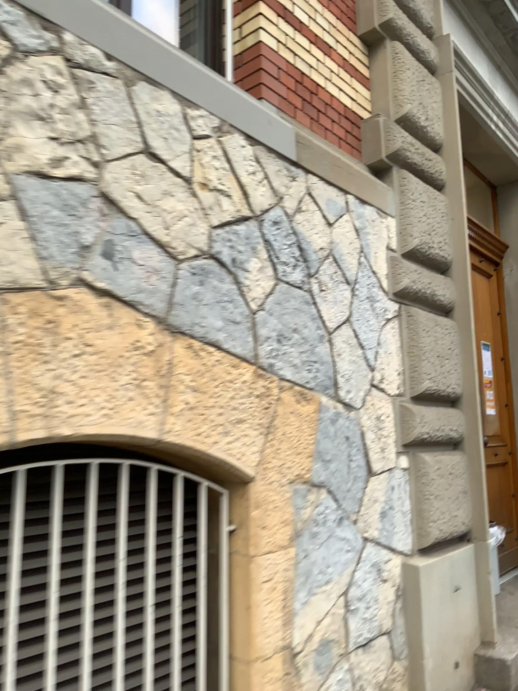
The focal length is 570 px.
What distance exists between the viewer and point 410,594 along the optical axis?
2738mm

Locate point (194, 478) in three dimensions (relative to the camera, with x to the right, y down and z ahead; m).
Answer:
(-0.23, 0.50, 2.06)

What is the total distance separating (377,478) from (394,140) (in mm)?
1857

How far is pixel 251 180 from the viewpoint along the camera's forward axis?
2.27 m

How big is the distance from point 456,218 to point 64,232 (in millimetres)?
2534

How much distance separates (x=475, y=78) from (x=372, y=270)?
6.79ft

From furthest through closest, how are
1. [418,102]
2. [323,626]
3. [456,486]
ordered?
[418,102] → [456,486] → [323,626]

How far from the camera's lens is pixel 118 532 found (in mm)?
1719

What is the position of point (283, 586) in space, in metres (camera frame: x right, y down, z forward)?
(0.09, 0.92, 2.14)

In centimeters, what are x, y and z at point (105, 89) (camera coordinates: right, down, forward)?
(-47, -77, 177)

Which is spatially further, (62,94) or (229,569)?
(229,569)

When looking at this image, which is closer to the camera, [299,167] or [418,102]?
[299,167]

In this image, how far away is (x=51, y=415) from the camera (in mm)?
1504

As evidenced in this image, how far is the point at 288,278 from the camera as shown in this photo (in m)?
2.39

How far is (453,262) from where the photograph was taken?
3.36 m

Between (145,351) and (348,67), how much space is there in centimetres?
229

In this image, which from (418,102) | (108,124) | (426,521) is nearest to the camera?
(108,124)

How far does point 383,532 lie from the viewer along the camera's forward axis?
268 centimetres

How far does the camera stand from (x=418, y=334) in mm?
3059

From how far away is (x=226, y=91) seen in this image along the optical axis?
7.51 ft

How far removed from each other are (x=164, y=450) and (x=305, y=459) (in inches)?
26.3

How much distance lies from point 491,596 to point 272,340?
2106mm

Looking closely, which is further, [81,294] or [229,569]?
[229,569]
